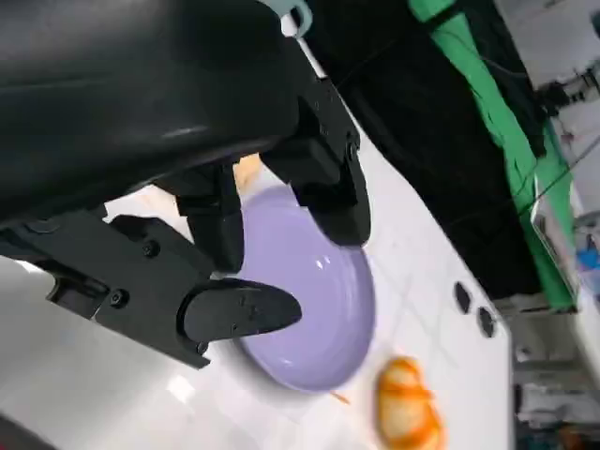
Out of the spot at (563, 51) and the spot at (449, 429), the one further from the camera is the spot at (563, 51).
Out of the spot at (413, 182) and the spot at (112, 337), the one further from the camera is the spot at (413, 182).
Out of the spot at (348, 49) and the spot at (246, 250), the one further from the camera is the spot at (348, 49).
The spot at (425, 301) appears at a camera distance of 53.9 cm.
